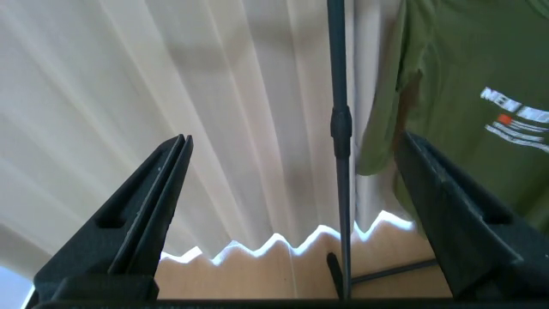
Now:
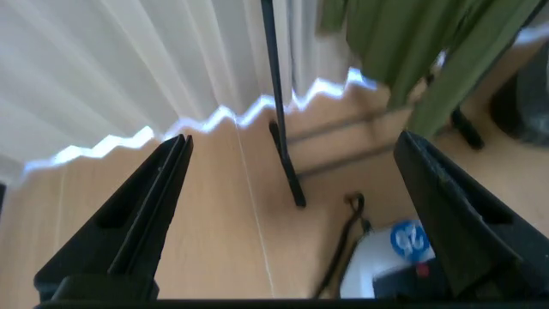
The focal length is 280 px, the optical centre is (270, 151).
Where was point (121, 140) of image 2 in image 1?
[171, 256]
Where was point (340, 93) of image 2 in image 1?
[408, 224]
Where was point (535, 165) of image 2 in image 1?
out of view
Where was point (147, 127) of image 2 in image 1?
[196, 247]
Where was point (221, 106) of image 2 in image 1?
[276, 234]
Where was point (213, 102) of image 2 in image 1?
[268, 231]
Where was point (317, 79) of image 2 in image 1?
[383, 211]
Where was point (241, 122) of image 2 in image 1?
[296, 252]
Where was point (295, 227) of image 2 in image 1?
out of view
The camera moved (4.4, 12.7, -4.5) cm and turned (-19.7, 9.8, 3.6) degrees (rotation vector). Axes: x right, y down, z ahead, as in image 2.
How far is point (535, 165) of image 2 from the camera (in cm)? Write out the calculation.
Match in image 1: out of view, so can't triangulate
Depth: about 106.0 cm
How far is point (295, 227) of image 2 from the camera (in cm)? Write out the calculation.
Match in image 1: out of view, so can't triangulate
Depth: about 106.8 cm
